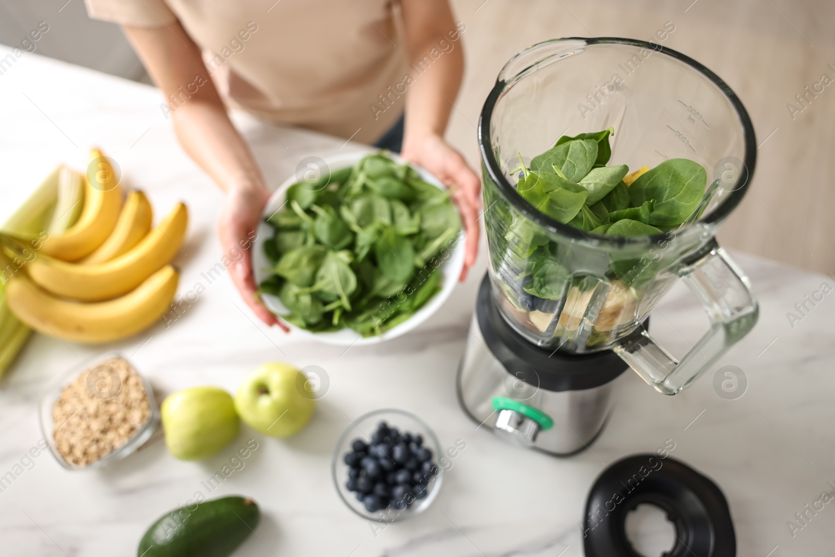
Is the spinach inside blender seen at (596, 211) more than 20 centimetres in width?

no

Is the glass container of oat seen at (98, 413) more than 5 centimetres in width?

yes

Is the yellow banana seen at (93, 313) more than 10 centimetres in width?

no

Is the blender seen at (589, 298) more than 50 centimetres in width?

no

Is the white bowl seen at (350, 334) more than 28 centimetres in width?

no

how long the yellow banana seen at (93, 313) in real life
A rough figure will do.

17 centimetres

